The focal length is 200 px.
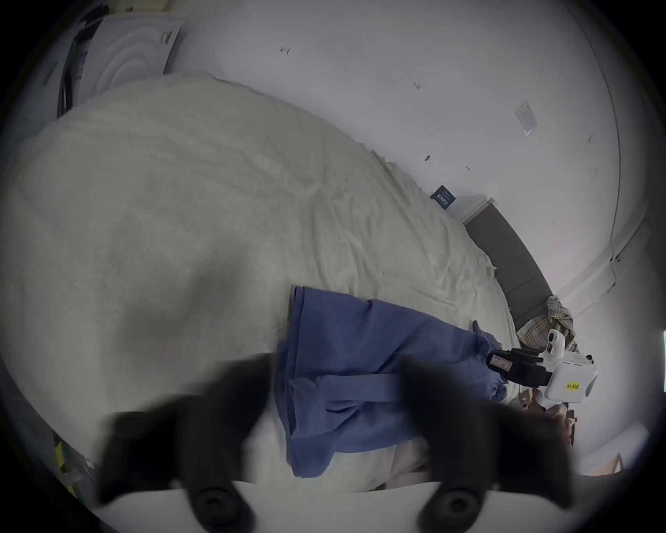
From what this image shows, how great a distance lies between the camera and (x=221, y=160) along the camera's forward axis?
0.801 ft

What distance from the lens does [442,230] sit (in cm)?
72.0

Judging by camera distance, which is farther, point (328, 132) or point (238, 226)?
point (328, 132)

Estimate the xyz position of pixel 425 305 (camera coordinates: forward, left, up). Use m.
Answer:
(0.348, -0.176, -0.074)

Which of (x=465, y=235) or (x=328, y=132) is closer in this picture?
(x=328, y=132)

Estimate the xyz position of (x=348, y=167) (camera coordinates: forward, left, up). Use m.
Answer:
(0.512, -0.042, 0.280)

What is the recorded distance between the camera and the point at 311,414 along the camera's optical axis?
12.4 cm

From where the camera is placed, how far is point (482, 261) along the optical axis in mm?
919

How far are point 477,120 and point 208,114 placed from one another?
1.315 metres

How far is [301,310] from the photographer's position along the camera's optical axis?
0.192m

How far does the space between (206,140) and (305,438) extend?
42.5cm

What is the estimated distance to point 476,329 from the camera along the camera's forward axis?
1.371 feet

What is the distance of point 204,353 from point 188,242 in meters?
0.110

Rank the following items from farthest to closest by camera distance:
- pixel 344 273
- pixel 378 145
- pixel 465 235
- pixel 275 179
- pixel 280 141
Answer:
pixel 465 235 > pixel 378 145 > pixel 280 141 > pixel 275 179 > pixel 344 273

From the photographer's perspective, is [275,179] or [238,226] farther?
[275,179]

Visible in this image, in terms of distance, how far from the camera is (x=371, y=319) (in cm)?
23.0

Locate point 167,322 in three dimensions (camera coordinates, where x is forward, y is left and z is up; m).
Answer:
(0.121, 0.136, -0.046)

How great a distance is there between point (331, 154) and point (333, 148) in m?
0.073

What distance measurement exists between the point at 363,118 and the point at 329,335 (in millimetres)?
1072

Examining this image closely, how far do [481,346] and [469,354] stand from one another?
5.1 centimetres

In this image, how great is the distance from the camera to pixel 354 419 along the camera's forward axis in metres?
0.143

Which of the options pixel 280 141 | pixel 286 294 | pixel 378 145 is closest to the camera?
pixel 286 294

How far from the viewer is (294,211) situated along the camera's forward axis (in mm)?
276
